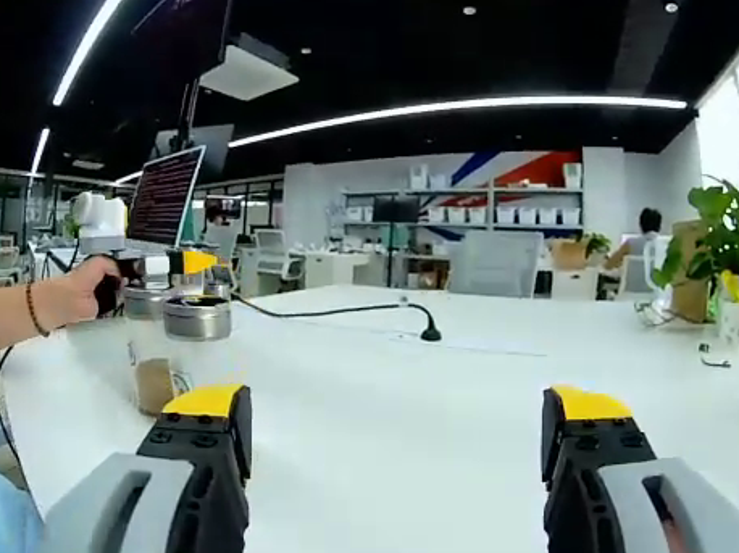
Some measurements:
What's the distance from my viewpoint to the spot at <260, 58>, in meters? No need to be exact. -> The depth is 2.50 m.
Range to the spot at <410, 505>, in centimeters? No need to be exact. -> Approximately 19 cm.
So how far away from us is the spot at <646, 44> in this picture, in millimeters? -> Somewhere near 1777 mm.
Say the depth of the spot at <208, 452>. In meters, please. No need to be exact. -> Estimated at 0.07 m.
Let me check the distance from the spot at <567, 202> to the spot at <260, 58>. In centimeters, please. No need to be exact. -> Straight line: 449 cm.
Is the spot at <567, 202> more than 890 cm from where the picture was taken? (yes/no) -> No
